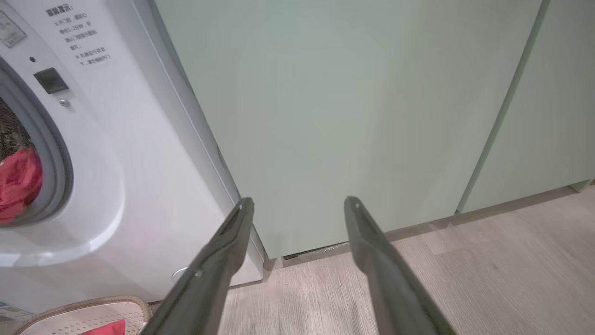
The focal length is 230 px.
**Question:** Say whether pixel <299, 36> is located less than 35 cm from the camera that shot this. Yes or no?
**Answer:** yes

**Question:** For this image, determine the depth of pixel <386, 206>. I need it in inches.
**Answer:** about 17.7 in

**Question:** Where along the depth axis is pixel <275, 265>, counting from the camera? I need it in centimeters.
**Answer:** about 59.1 cm

